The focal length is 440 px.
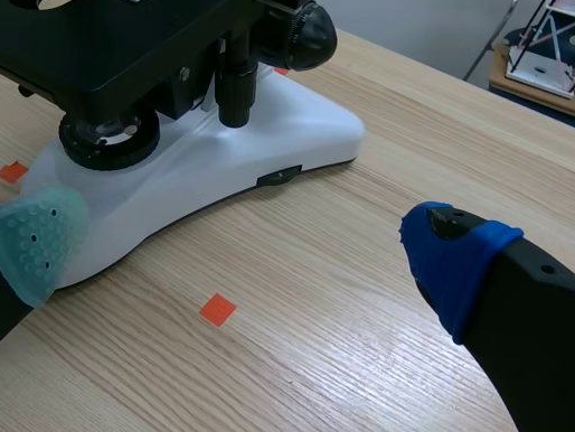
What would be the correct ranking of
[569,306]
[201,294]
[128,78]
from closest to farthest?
[569,306] < [128,78] < [201,294]

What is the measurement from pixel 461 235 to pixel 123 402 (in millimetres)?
248

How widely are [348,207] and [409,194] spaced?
0.206 feet

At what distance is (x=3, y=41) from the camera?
17.2cm

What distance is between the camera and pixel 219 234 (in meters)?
0.350

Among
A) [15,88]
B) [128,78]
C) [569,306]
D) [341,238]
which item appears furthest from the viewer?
[15,88]

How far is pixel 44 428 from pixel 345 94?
398mm

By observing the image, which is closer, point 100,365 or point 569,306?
point 569,306

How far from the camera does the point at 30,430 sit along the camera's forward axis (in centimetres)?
25.4

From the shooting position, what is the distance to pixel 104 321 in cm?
29.7

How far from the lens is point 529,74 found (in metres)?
1.027

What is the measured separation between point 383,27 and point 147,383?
130.9cm

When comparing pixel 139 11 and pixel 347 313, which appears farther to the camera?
pixel 347 313

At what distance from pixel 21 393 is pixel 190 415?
105 mm

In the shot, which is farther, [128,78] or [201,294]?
[201,294]

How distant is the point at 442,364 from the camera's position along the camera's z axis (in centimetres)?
31.1

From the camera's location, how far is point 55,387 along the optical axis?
0.882 ft

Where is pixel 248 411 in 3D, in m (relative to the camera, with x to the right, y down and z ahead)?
(-0.024, 0.123, 0.277)

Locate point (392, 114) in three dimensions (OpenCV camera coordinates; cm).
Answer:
(11.1, -10.8, 46.5)

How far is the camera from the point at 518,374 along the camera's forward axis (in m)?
0.086

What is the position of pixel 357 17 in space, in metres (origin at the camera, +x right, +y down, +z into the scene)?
(0.209, -0.594, 1.296)

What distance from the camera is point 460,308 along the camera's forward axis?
0.327ft

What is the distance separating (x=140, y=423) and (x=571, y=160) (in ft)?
1.540
